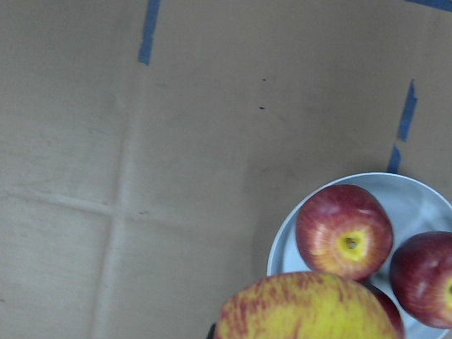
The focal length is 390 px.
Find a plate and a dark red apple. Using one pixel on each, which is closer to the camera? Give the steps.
Plate: pixel (417, 209), depth: about 34.2 cm
Dark red apple: pixel (344, 226), depth: about 28.0 cm
Depths: 28.0 < 34.2
Closer to the camera: dark red apple
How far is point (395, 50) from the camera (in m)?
0.33
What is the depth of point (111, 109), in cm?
33.7
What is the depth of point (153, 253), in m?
0.36
